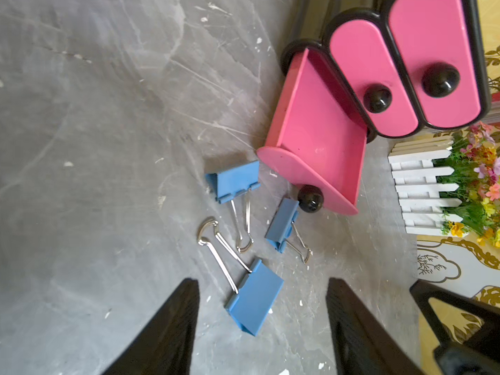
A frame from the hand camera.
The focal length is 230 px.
1. If this photo were flipped vertically, top to bottom, would the blue binder clip near (249, 304) be on the left or right side of the knob near (442, 76)?
left
2. Scanning the gripper right-to-left across the camera view, does it line up with the knob near (442, 76) before or after crossing where it is now?
before
